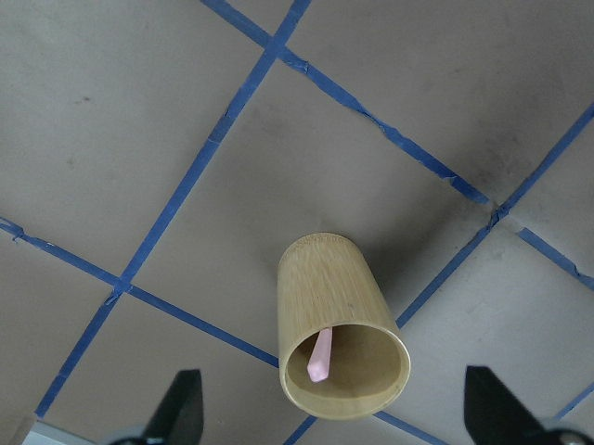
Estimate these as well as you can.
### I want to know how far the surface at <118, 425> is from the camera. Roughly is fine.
44 cm

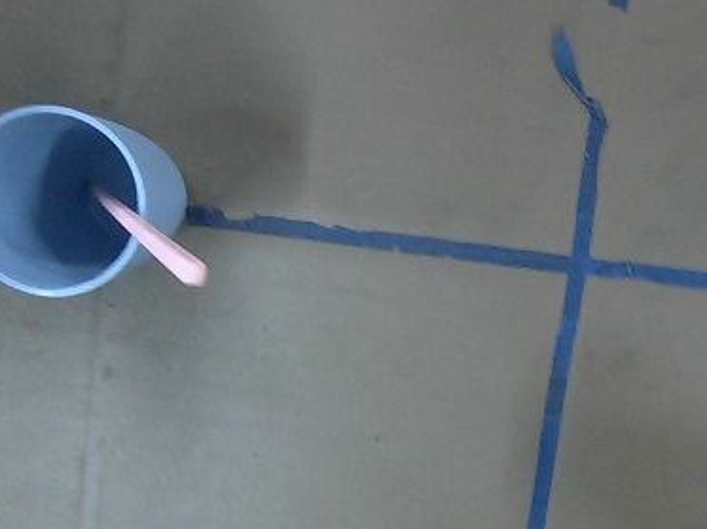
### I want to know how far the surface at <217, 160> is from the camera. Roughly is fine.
47 cm

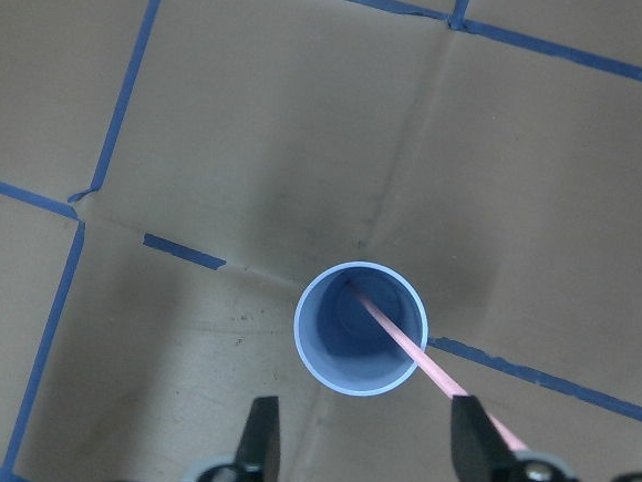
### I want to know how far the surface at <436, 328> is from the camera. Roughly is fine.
40 cm

